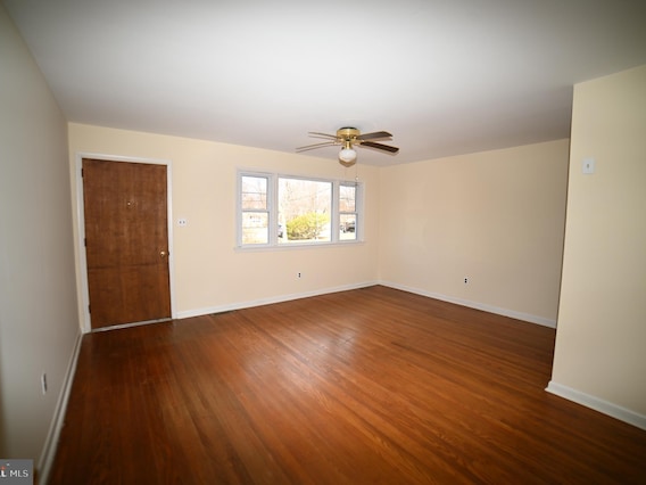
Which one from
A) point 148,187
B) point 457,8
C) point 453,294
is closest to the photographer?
point 457,8

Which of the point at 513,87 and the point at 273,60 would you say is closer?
the point at 273,60

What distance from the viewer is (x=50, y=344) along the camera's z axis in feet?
6.73

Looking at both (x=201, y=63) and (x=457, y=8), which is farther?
(x=201, y=63)

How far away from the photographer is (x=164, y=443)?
6.25 ft

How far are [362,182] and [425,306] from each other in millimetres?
2623

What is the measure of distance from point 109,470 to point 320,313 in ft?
10.1

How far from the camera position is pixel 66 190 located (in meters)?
3.15

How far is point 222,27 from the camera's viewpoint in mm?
1690

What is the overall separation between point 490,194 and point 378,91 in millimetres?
3055

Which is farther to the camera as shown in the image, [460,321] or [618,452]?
[460,321]

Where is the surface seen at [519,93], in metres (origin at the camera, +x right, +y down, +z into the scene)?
(1.61, -1.22, 2.55)

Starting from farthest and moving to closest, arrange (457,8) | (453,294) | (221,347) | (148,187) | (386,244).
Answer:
(386,244) > (453,294) > (148,187) > (221,347) > (457,8)

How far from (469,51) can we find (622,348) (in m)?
2.34

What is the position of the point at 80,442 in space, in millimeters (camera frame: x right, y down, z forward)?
(-1516, 1246, 1897)

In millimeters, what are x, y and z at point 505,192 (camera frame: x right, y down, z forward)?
(2665, -722, 4538)

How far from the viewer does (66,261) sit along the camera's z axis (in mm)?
2931

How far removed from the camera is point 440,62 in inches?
80.5

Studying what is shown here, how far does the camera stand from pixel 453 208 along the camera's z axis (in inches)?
203

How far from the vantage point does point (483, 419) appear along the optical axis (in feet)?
7.24

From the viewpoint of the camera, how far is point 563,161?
156 inches

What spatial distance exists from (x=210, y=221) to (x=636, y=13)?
4.32m

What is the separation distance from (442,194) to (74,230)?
527 cm
